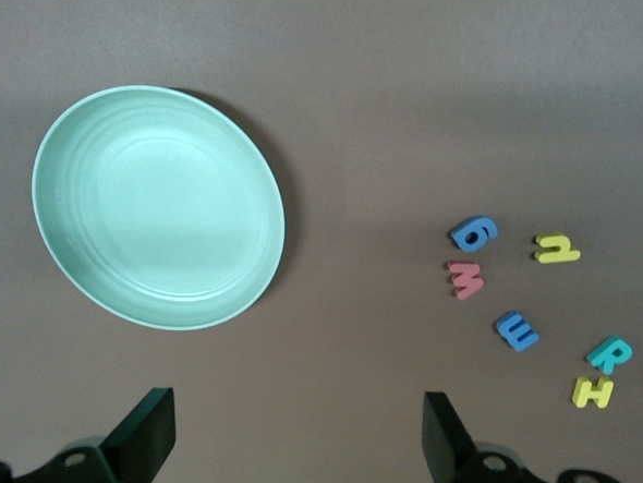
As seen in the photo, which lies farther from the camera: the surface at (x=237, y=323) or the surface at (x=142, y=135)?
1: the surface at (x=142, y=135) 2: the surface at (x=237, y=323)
2

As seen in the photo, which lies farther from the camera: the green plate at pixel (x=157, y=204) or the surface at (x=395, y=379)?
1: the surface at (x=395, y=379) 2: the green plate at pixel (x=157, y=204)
1

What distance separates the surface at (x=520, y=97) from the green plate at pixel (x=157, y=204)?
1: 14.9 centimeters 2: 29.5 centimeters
2

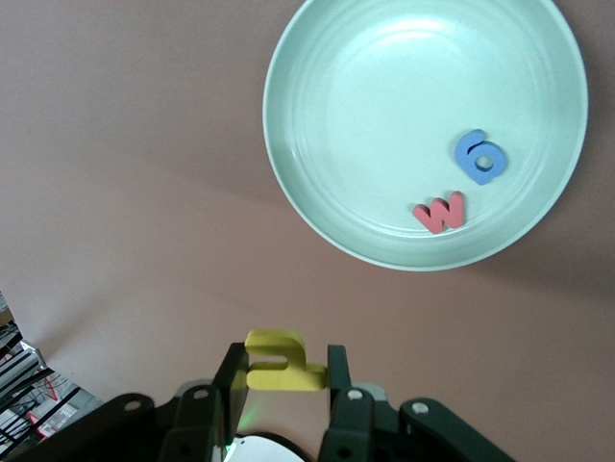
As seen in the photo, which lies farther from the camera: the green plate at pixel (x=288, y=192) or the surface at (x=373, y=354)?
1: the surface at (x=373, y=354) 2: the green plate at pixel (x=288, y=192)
1

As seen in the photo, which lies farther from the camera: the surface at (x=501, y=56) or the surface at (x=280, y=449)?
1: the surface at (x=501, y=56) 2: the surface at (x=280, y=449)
2

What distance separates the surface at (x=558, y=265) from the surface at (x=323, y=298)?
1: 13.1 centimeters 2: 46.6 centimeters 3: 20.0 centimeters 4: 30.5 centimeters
3

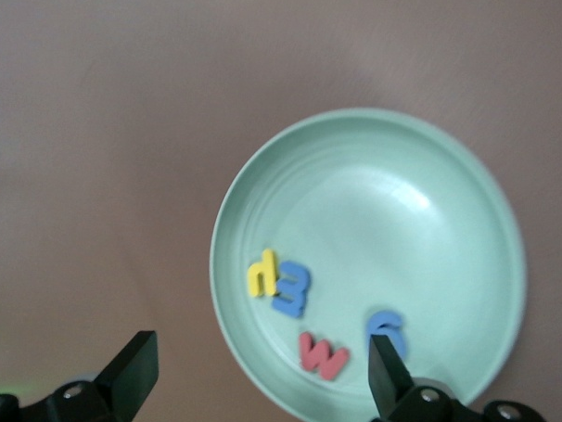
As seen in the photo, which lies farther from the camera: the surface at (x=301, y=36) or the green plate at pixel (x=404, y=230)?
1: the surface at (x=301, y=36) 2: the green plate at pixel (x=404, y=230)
1

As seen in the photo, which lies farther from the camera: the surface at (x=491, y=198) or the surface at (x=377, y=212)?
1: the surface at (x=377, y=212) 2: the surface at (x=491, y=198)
1

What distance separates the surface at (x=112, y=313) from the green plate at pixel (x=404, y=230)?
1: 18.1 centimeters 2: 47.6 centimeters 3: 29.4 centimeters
3

